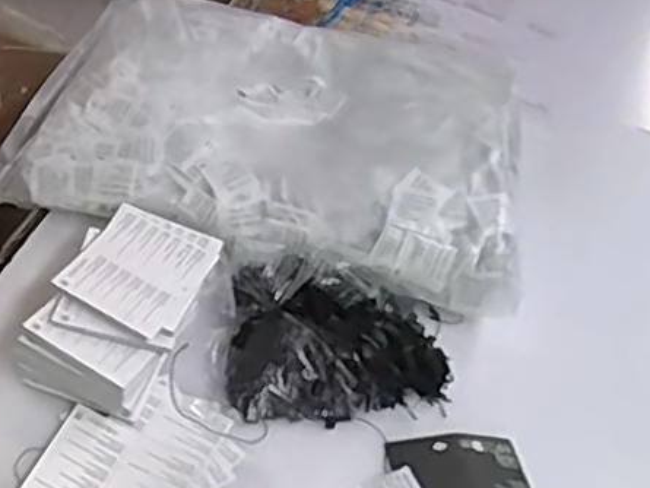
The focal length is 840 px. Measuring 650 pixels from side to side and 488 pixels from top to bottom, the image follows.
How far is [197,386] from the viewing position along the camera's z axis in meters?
0.646

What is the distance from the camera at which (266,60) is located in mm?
845

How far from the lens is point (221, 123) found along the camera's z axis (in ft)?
2.434

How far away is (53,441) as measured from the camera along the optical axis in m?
0.583

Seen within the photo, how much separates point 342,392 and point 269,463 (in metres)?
0.074

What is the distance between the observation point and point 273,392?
64.1 cm

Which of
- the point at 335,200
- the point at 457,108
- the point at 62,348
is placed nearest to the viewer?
the point at 62,348

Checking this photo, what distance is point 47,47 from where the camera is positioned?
1.143m

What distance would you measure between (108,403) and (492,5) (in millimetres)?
874

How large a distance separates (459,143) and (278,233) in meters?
0.207

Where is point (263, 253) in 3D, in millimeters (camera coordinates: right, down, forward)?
(-52, 8, 706)

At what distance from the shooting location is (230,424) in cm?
62.9

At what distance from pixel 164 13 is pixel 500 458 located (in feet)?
1.675

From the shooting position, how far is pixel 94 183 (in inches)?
27.79

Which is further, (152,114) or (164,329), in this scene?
(152,114)

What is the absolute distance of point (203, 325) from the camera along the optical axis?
67.5cm

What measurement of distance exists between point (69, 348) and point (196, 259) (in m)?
0.127

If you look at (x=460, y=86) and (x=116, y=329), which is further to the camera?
(x=460, y=86)

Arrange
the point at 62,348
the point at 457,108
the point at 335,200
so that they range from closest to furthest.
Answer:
the point at 62,348, the point at 335,200, the point at 457,108

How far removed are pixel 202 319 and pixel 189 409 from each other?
79 millimetres

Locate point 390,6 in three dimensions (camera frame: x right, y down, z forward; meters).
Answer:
(0.086, -0.320, 1.146)

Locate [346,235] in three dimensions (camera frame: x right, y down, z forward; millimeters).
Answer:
(15, -8, 714)

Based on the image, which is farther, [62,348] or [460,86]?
[460,86]
